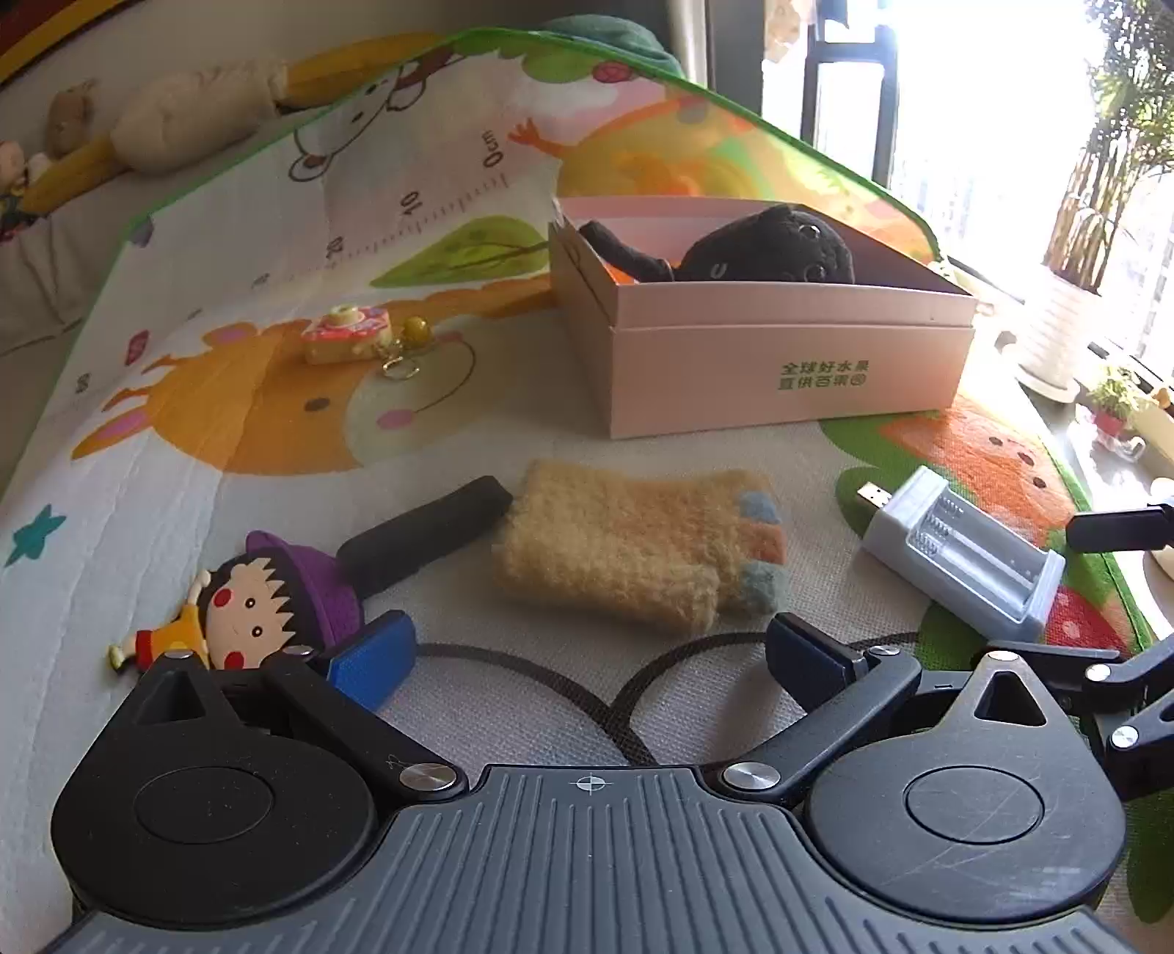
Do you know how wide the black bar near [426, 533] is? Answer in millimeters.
19 mm
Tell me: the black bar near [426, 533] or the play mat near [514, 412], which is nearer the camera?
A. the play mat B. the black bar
B
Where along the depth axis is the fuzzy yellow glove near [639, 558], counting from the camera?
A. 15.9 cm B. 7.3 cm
A
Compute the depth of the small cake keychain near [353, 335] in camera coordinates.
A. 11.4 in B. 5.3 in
A
